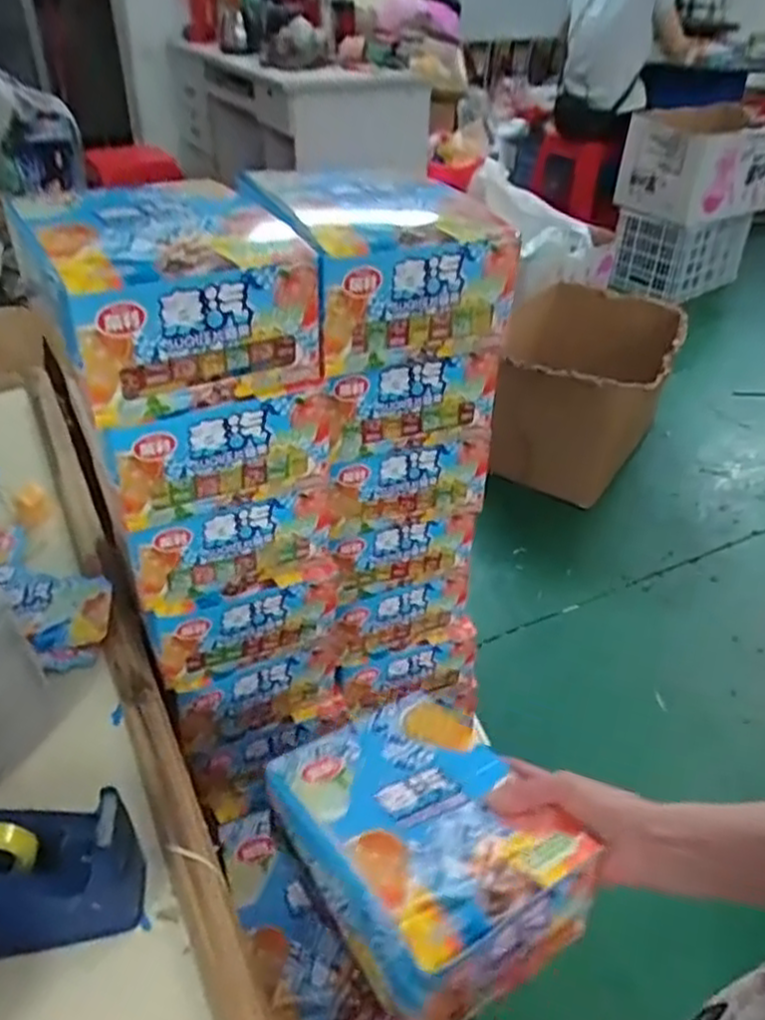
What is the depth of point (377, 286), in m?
0.518
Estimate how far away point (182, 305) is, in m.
0.465
